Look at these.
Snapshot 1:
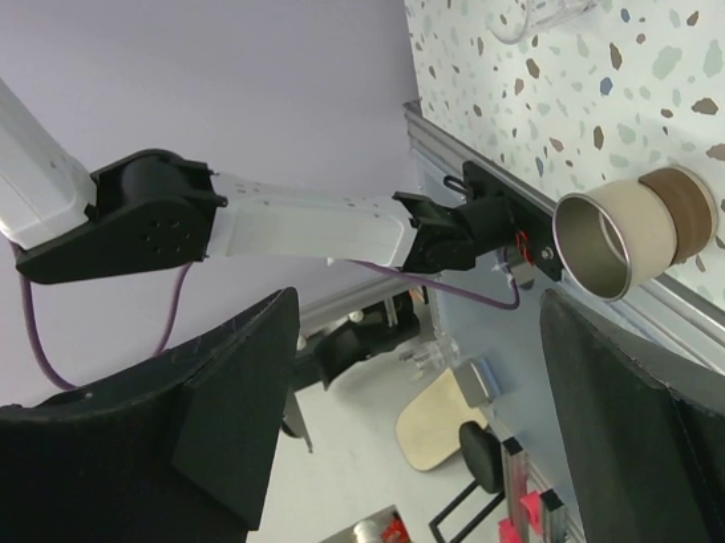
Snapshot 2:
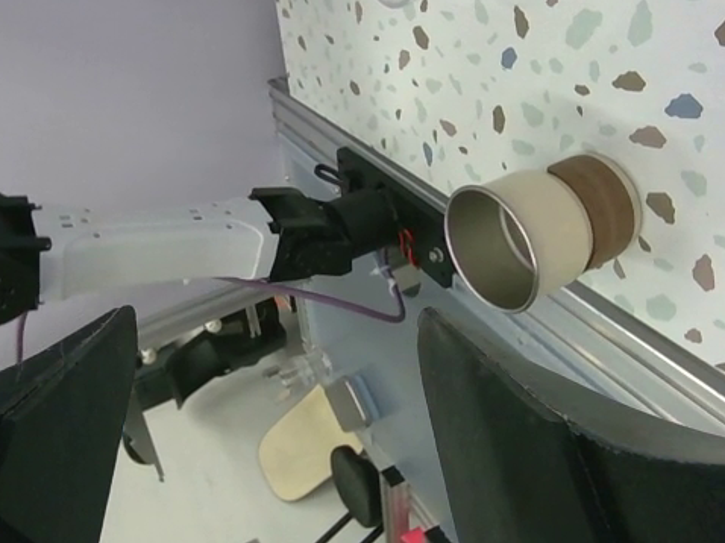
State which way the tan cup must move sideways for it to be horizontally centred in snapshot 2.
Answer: Left
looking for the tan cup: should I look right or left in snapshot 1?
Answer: Right
